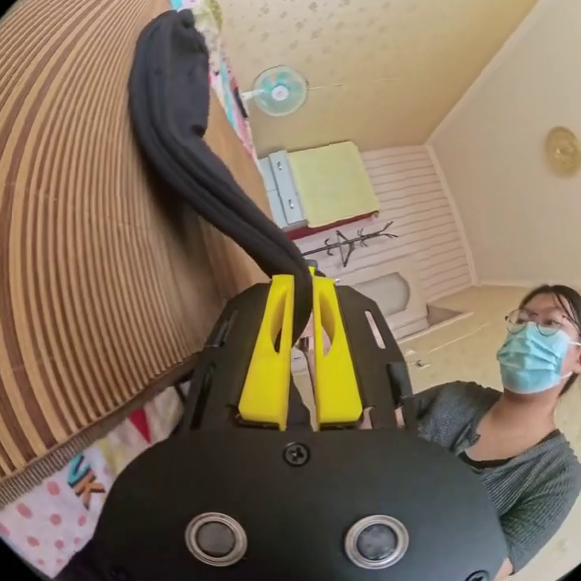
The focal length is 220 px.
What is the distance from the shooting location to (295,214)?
2.405 metres

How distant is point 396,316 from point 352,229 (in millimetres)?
1364

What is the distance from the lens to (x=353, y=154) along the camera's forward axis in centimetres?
243.1

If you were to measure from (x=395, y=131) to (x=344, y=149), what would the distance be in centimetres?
80.5

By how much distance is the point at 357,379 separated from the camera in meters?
0.070

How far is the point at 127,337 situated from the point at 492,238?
3593 mm

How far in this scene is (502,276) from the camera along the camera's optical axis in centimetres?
220.6

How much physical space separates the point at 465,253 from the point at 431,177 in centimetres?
131.0

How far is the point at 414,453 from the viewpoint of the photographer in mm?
44

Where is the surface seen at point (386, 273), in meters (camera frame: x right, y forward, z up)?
(1.310, 2.878, 0.221)

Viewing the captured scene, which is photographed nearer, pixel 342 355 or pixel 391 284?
pixel 342 355

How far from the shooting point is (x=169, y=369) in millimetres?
200

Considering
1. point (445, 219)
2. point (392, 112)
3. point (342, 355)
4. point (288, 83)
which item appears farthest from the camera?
point (445, 219)

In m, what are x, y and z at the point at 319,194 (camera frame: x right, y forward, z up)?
(0.330, 2.484, 1.133)

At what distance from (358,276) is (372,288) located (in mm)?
271

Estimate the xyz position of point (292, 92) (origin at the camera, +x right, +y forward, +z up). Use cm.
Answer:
(-1.3, 118.9, 137.8)

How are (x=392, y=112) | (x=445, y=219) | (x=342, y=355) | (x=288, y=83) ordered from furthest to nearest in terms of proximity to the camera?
(x=445, y=219)
(x=392, y=112)
(x=288, y=83)
(x=342, y=355)

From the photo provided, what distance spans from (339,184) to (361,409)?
2.804 meters

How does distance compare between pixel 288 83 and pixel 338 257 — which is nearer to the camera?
pixel 288 83

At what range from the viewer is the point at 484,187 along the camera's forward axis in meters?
1.998

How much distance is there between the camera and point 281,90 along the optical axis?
1174 mm

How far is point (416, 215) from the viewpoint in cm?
278.4
